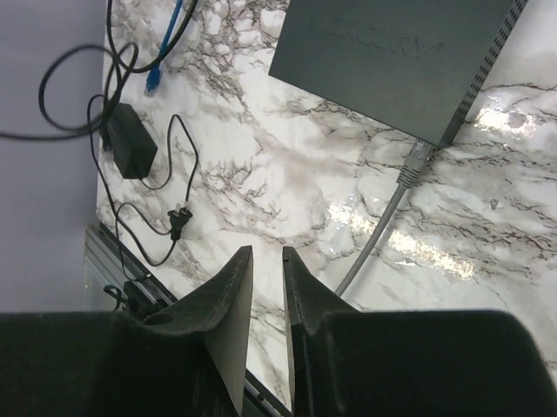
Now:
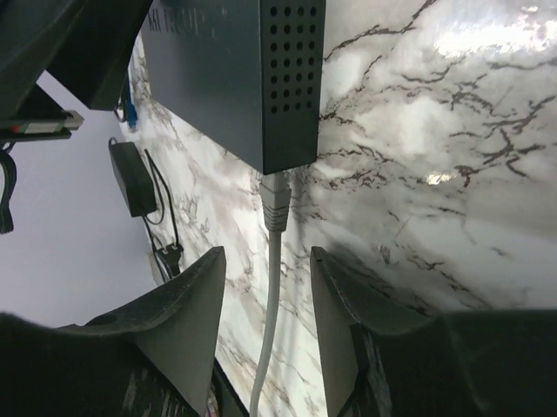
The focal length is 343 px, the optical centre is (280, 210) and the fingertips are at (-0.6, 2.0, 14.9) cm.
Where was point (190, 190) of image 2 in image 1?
[244, 159]
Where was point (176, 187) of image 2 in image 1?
[213, 155]
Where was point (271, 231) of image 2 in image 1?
[405, 187]
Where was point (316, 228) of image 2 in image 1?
[430, 190]
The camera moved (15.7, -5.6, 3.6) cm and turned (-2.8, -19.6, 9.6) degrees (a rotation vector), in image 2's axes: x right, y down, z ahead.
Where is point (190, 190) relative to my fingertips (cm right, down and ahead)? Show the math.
Match in image 1: (244, 159)
Lens distortion: small
With the camera's turn undone = (244, 159) rotated by (2.8, 19.6, -9.6) degrees = (353, 137)
Disparity in x = 353 - 190 = 163 px
Pixels from centre = 353 - 280 = 73 px
Depth = (focal length · move right - pixels from centre · move ahead) / disparity = (343 · 15.7 - 73 · 3.6) / 163 = (5385.1 - 262.8) / 163 = 5122.3 / 163 = 31.4 cm
Right of the camera = (x - centre x) · depth / focal length = (190 - 280) · 31.4 / 343 = -8.2 cm
Down from the camera = (y - centre y) · depth / focal length = (190 - 210) · 31.4 / 343 = -1.8 cm
Offset = (right, down, depth) - fingertips = (-8.2, -1.8, 31.4) - (-0.6, 2.0, 14.9) = (-7.6, -3.8, 16.5) cm
Between the fingers? no
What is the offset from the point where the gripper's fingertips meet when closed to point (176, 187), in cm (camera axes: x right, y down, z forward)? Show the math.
Match in image 1: (213, 155)
Lens distortion: small
With the camera's turn undone = (213, 155) rotated by (2.8, 19.6, -9.6) degrees = (321, 140)
Disparity in x = 321 - 176 = 145 px
Pixels from centre = 321 - 280 = 41 px
Depth = (focal length · move right - pixels from centre · move ahead) / disparity = (343 · 15.7 - 41 · 3.6) / 145 = (5385.1 - 147.6) / 145 = 5237.5 / 145 = 36.1 cm
Right of the camera ≈ -11.1 cm
Down from the camera ≈ -2.4 cm
Offset = (right, down, depth) - fingertips = (-11.1, -2.4, 36.1) - (-0.6, 2.0, 14.9) = (-10.5, -4.4, 21.2) cm
Between the fingers? no
